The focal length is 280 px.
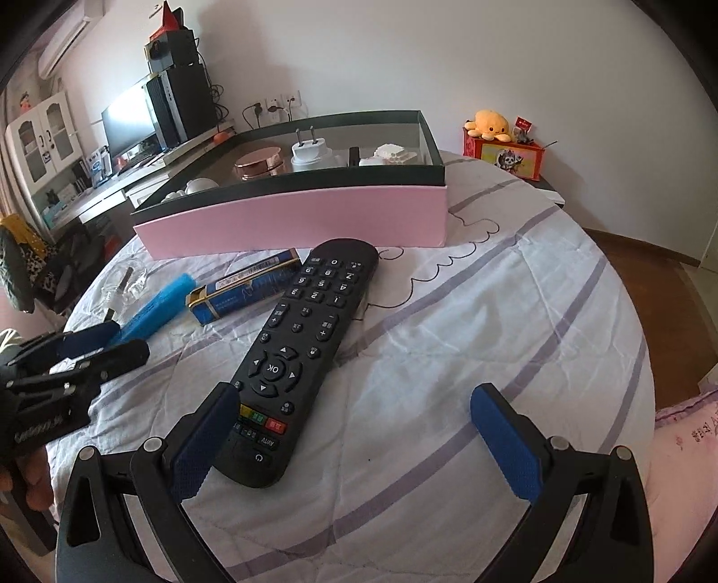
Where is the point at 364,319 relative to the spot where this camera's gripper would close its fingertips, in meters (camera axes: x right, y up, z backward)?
(0.005, 0.030, -0.016)

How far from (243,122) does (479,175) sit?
4.226 ft

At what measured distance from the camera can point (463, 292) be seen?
0.481 feet

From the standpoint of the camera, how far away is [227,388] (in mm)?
98

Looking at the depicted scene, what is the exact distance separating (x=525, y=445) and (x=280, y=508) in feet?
0.30

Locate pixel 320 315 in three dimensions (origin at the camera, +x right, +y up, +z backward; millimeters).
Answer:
(-16, -4, -136)

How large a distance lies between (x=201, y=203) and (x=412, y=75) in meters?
1.16

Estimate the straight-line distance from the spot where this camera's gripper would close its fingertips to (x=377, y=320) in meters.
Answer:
0.03

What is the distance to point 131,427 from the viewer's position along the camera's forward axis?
0.362ft

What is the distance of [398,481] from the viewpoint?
8.8 cm

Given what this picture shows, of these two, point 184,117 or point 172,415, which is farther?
point 184,117

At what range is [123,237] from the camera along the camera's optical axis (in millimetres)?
1704

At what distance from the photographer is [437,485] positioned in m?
0.08

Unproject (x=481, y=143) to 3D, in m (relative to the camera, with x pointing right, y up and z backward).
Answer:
(0.490, 0.630, -0.843)

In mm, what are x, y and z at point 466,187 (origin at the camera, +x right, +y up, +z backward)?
(108, 114, -230)

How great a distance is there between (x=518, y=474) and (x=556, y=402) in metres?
0.05

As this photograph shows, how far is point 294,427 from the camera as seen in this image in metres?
0.10

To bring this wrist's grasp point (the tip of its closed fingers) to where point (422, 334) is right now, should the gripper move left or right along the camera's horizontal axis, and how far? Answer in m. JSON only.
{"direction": "right", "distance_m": 0.033}

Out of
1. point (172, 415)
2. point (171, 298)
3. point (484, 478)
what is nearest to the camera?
point (484, 478)

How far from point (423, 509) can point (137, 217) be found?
0.30 meters

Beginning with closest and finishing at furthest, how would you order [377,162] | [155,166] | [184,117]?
[377,162] < [155,166] < [184,117]

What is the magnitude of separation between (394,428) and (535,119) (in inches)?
56.14

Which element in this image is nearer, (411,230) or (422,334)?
(422,334)

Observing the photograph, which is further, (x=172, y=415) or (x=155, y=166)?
(x=155, y=166)

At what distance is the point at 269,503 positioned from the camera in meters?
0.09

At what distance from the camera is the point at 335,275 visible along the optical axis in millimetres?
152

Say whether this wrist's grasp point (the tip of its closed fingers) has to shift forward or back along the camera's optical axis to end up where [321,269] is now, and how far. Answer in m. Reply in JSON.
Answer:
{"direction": "forward", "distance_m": 0.029}
